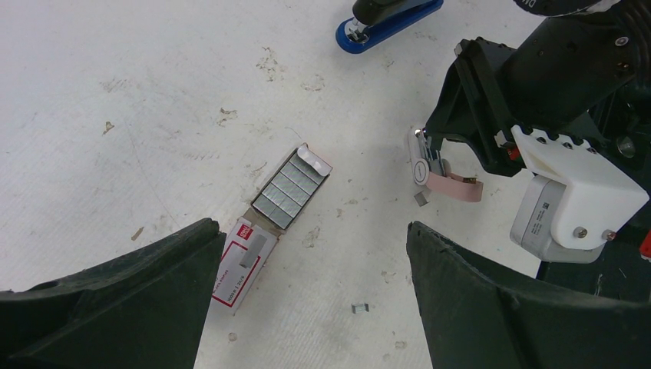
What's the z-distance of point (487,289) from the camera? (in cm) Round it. 7 centimetres
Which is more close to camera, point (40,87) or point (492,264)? point (492,264)
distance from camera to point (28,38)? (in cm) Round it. 27 centimetres
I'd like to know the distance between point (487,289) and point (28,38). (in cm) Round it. 37 centimetres
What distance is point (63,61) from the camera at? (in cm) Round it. 28 centimetres
